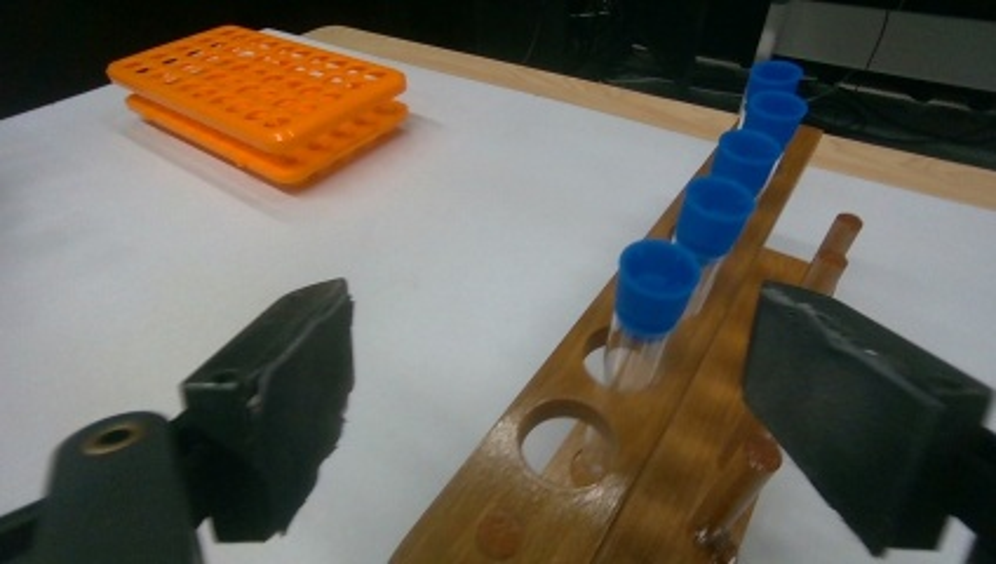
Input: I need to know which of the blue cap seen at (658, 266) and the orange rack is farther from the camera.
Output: the orange rack
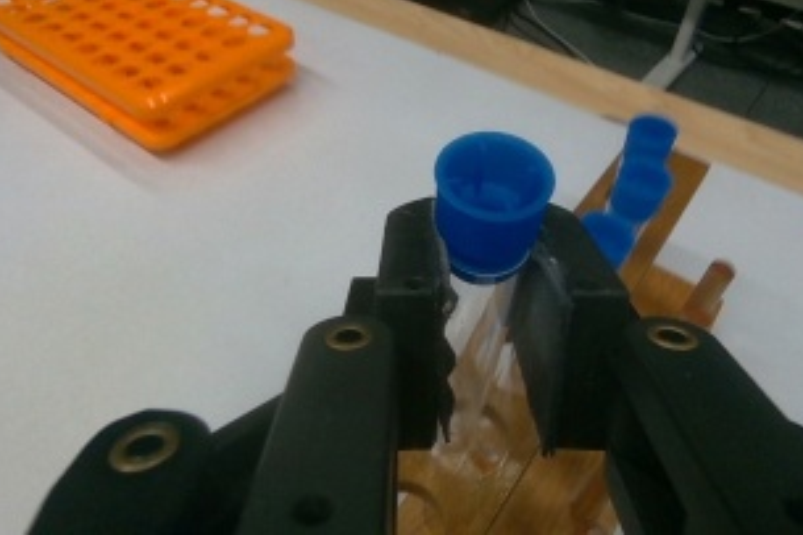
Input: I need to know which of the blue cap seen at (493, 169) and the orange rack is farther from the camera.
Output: the orange rack
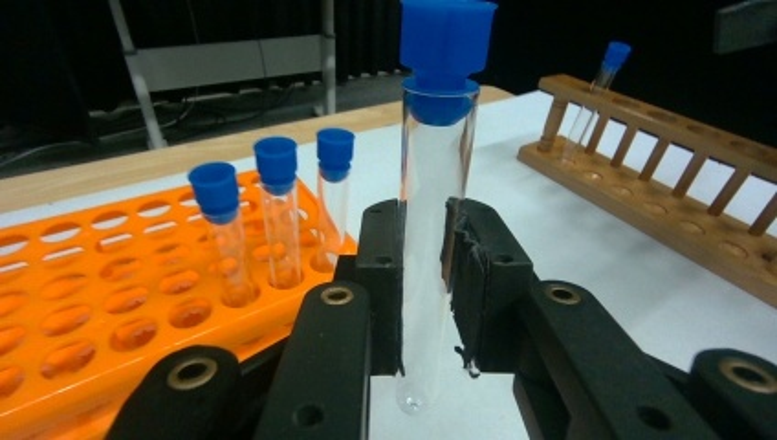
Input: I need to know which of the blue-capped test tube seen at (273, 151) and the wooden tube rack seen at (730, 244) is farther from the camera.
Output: the wooden tube rack
